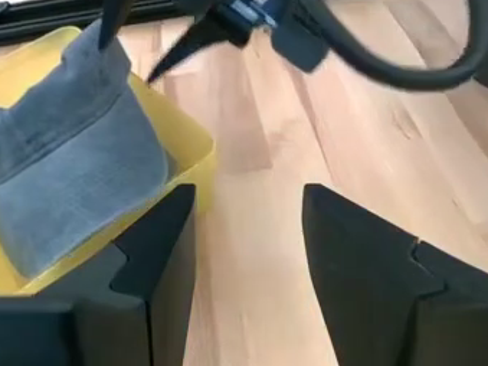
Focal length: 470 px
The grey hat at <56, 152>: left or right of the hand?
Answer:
Left.
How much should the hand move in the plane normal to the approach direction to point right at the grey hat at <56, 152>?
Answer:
Left: 122 mm and down: 77 mm.
